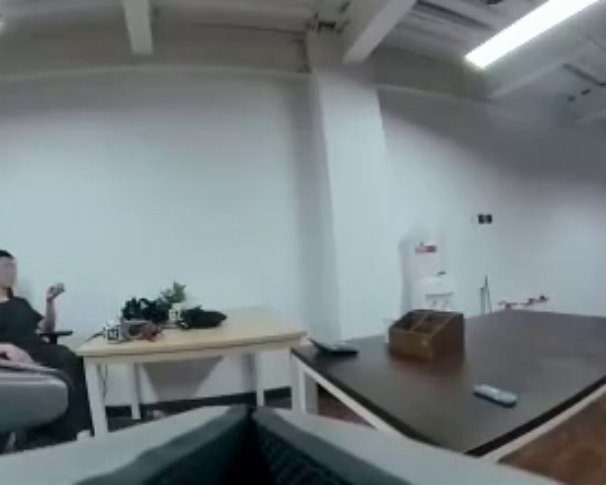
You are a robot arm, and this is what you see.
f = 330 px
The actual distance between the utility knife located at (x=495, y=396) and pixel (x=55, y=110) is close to 279.7 cm.
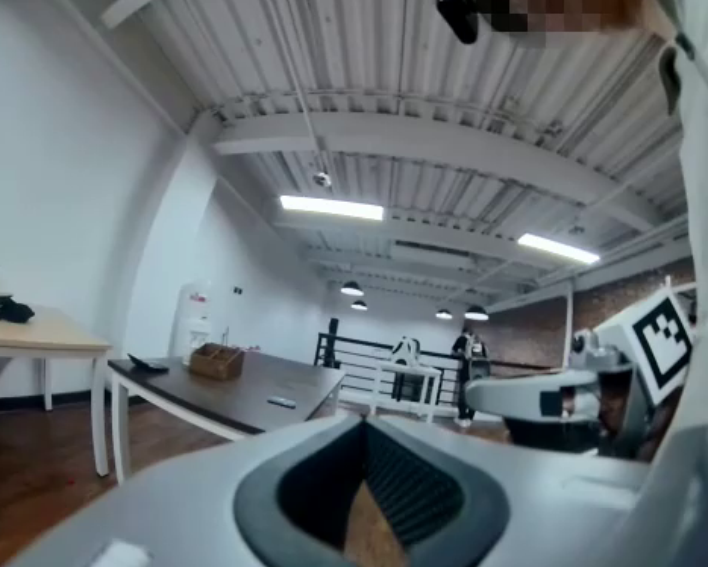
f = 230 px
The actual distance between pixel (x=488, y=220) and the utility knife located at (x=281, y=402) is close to 352.1 cm.
